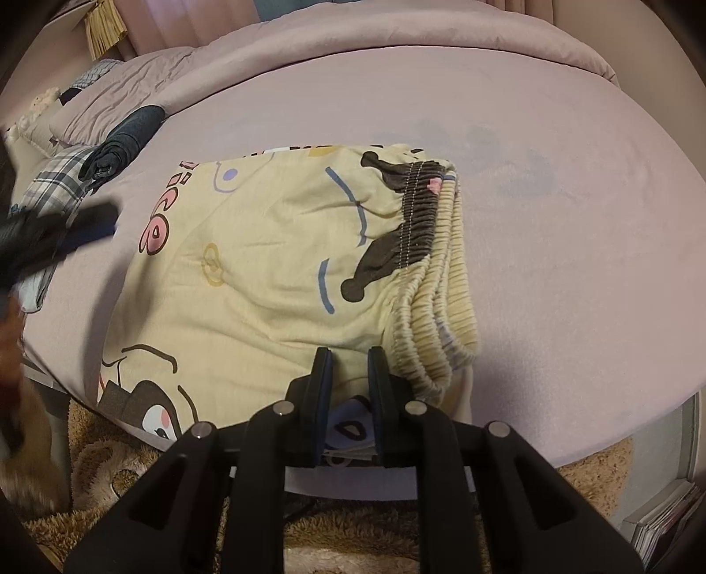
what is distance of the bed seen at (552, 247) to the camera roughly 13.0 centimeters
